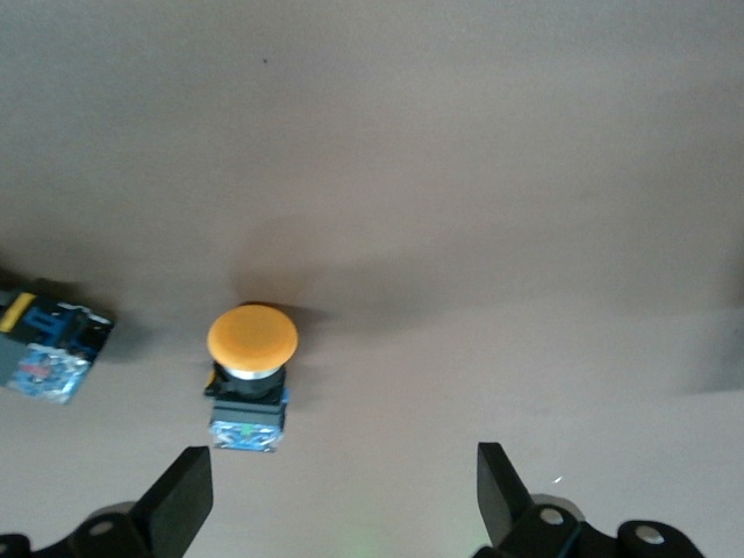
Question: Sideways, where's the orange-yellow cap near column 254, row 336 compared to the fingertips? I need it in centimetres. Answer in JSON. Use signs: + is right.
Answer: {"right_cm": -4.4}

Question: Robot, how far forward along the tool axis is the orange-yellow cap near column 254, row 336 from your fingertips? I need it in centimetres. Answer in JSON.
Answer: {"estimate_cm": 4.0}

